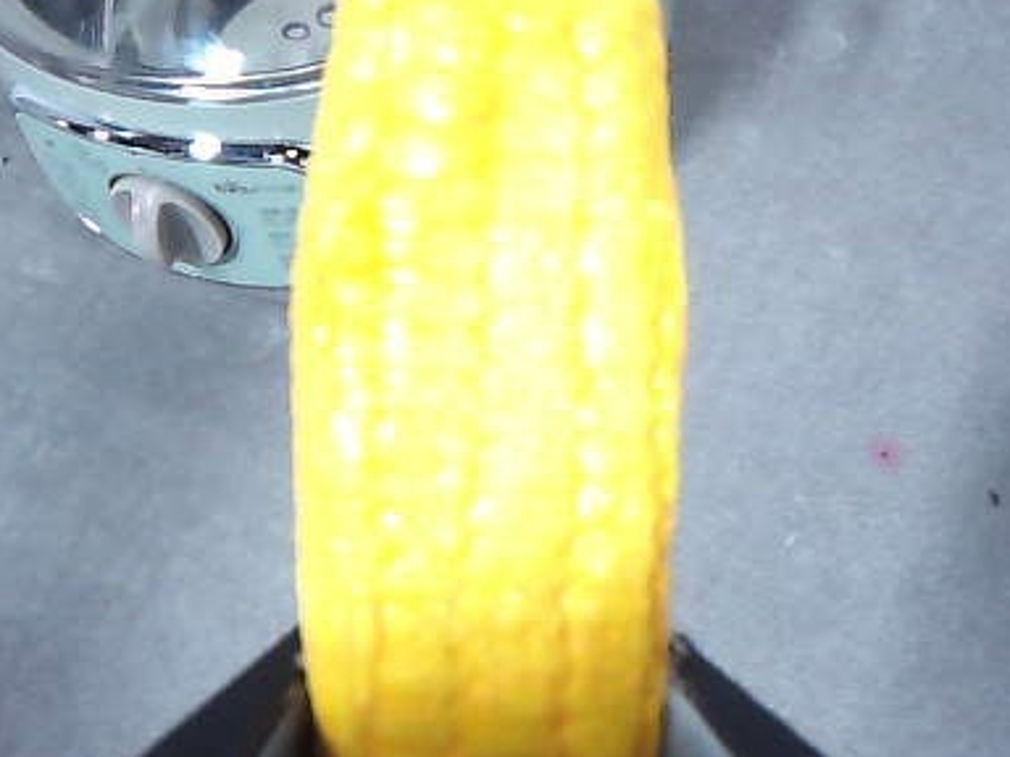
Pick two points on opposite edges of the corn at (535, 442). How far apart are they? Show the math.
True span ≈ 3.2 cm
Edges: (295, 442), (676, 443)
Apparent span = √((676 − 295)² + (443 − 442)²) = 381 px
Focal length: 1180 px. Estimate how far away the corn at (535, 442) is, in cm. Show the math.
Distance from the camera = focal length × true span ÷ apparent span = 1180 × 3.2 ÷ 381 = 9.9 cm
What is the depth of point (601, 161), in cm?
10.1
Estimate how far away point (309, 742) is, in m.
0.11
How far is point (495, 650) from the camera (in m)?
0.10
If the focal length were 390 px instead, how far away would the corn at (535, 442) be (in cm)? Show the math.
Distance from the camera = focal length × true span ÷ apparent span = 390 × 3.2 ÷ 381 = 3.3 cm
